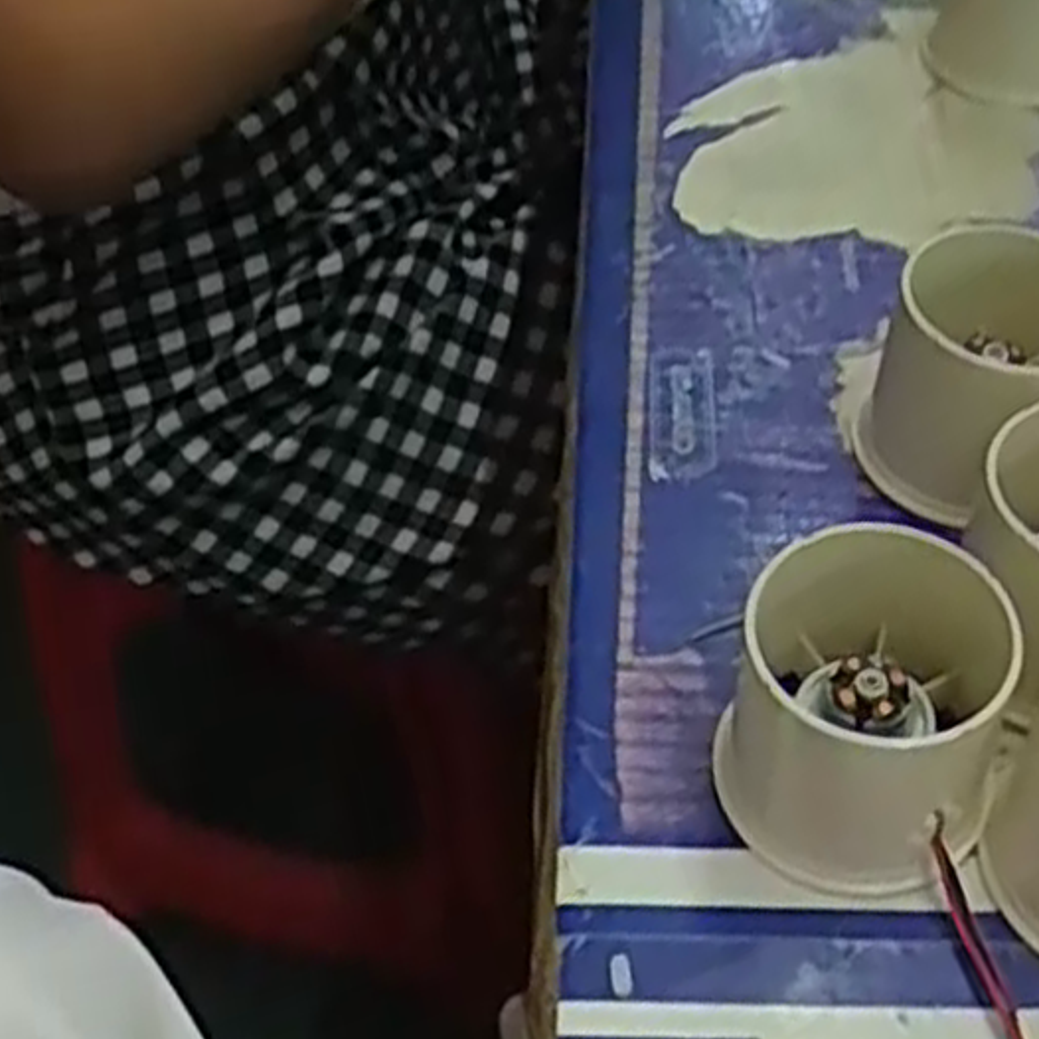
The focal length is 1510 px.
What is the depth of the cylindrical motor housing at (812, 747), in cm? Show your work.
Edge pixels: (865, 523), (865, 898)
True size: about 7.4 cm
Size in the image = 898 - 523 = 375 px
Distance = focal length * true size / size in the image = 1510 * 7.4 / 375 = 29.8 cm
